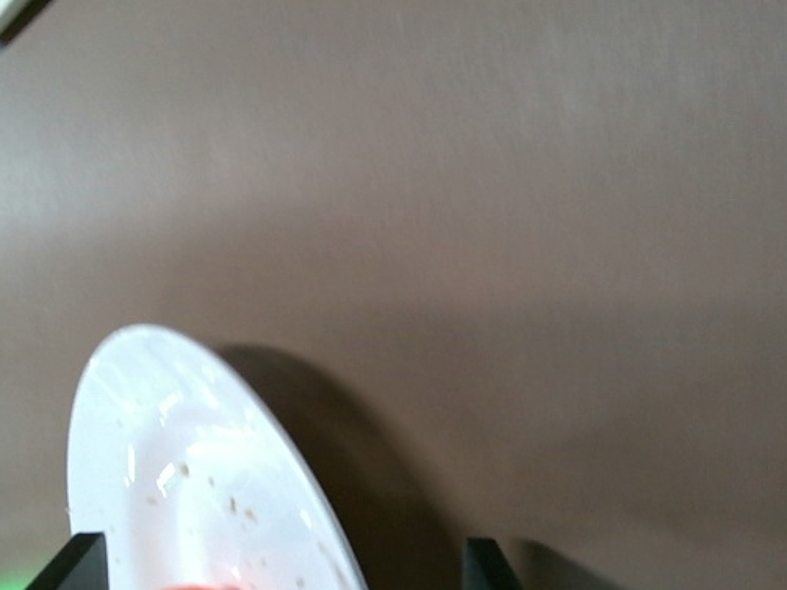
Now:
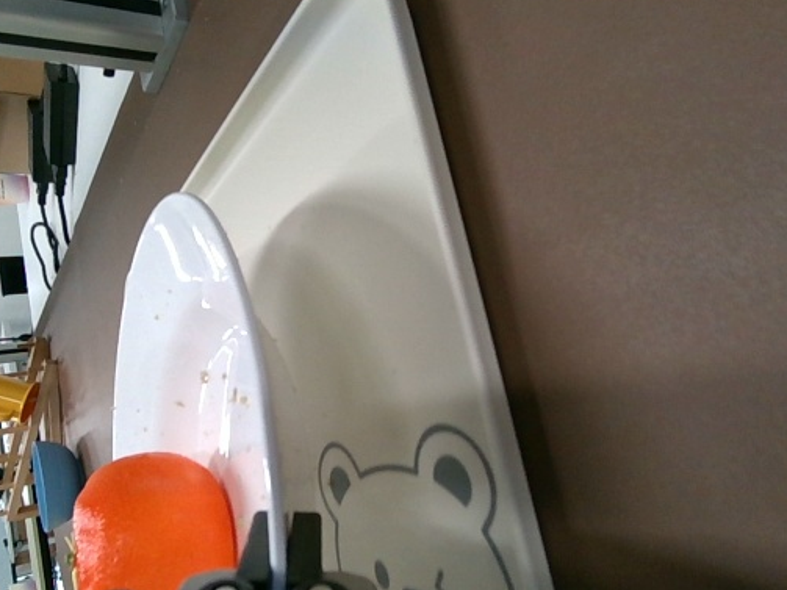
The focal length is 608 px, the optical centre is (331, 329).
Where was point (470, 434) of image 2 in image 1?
out of view
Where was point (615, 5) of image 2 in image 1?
out of view
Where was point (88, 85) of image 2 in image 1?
out of view
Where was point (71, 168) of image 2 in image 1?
out of view
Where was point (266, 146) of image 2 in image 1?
out of view
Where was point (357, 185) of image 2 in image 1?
out of view
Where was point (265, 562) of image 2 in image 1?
on the gripper
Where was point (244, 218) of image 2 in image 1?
out of view
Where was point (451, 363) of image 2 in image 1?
out of view
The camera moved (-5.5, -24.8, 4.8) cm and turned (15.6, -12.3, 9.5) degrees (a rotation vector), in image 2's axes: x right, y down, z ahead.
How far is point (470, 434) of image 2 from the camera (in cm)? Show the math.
Match in image 1: out of view, so can't triangulate
Estimated depth ≈ 18.1 cm
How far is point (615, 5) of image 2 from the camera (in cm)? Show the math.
Match in image 1: out of view, so can't triangulate
Estimated depth ≈ 13.0 cm
